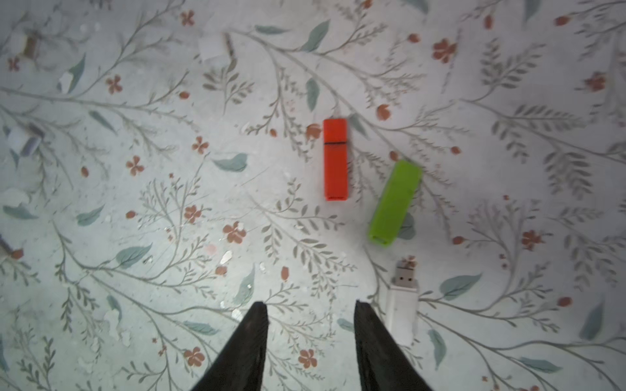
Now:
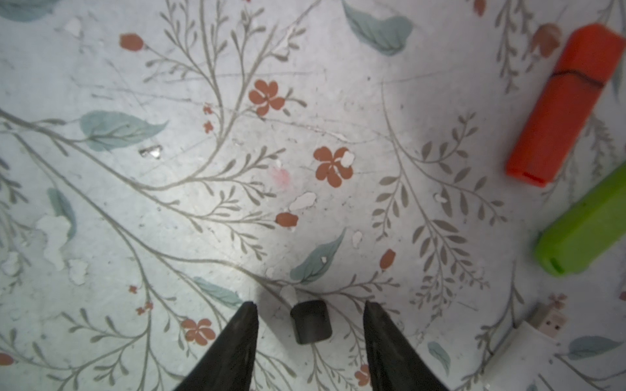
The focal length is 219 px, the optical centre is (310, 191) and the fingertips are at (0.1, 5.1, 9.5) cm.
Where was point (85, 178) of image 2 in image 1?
[121, 284]
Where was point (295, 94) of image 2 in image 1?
[204, 206]
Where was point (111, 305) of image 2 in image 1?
[145, 354]
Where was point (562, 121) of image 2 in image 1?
[334, 166]
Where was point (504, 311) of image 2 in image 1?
[376, 280]
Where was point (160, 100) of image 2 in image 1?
[147, 234]
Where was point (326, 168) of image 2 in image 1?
[231, 235]
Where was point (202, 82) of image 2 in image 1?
[163, 218]
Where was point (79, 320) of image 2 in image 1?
[130, 370]
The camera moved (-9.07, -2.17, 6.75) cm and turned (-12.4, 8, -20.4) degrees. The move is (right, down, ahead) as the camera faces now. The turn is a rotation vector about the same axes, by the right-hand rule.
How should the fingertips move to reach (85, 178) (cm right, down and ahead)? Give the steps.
In image 1: (121, 284)
Lens distortion: small
Corrected for the turn = (121, 284) rotated by (12.4, -8, 20.4) degrees = (53, 159)
Disparity in x = 53 - 85 = -32 px
Pixels from centre = 53 - 310 = -257 px
Depth = (focal length * move right - pixels from centre * move ahead) / disparity = (219 * (-9.07) - (-257) * 6.75) / (-32) = (-1986.33 - (-1734.75)) / (-32) = -251.58 / (-32) = 7.9 cm
Right of the camera = (x - centre x) * depth / focal length = (85 - 310) * 7.9 / 219 = -8.1 cm
Down from the camera = (y - centre y) * depth / focal length = (178 - 191) * 7.9 / 219 = -0.5 cm
From the fingertips = (right, down, depth) - fingertips = (-8.1, -0.5, 7.9) - (0.1, 5.1, 9.5) = (-8.2, -5.6, -1.6) cm
Between the fingers? no
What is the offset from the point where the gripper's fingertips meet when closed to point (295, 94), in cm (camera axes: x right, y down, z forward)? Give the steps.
In image 1: (204, 206)
Lens distortion: small
Corrected for the turn = (204, 206) rotated by (12.4, -8, 20.4) degrees = (170, 110)
Disparity in x = 170 - 295 = -125 px
Pixels from centre = 170 - 310 = -140 px
Depth = (focal length * move right - pixels from centre * move ahead) / disparity = (219 * (-9.07) - (-140) * 6.75) / (-125) = (-1986.33 - (-945)) / (-125) = -1041.33 / (-125) = 8.3 cm
Right of the camera ≈ -0.6 cm
Down from the camera ≈ -3.5 cm
From the fingertips = (right, down, depth) - fingertips = (-0.6, -3.5, 8.3) - (0.1, 5.1, 9.5) = (-0.7, -8.6, -1.2) cm
Between the fingers? no
